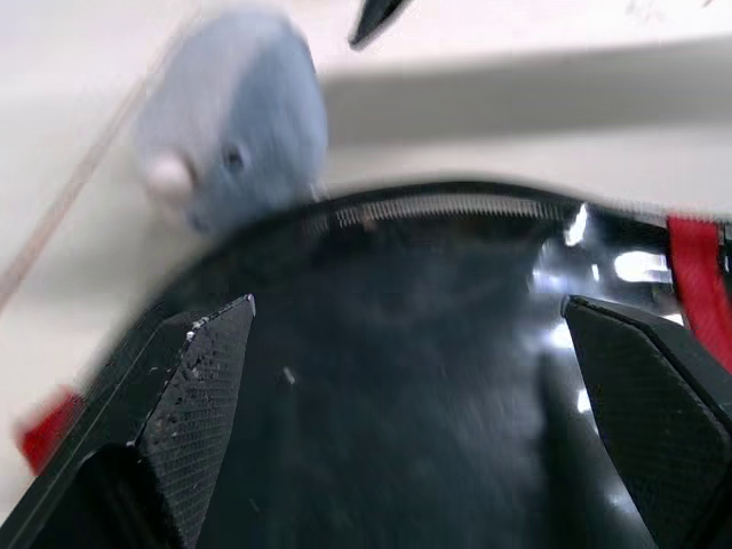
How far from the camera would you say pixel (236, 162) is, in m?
~0.144 meters
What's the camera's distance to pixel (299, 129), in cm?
~15.9 centimeters
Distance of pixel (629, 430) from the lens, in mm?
~74 millimeters
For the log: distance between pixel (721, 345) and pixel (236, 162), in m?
~0.141 meters
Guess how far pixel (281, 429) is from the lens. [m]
~0.111 meters
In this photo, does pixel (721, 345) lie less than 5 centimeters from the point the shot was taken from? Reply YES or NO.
NO
